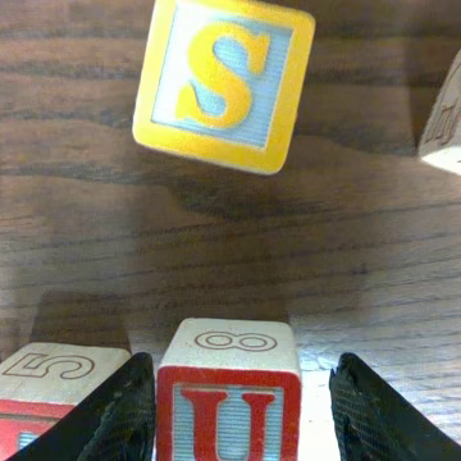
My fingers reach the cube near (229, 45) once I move 0.0 inches left, 2.7 inches up and 0.5 inches forward.
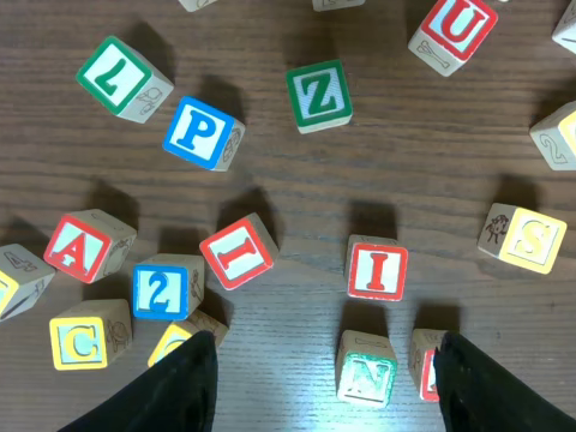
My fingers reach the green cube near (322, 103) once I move 0.0 inches right, 1.4 inches up and 5.3 inches forward.
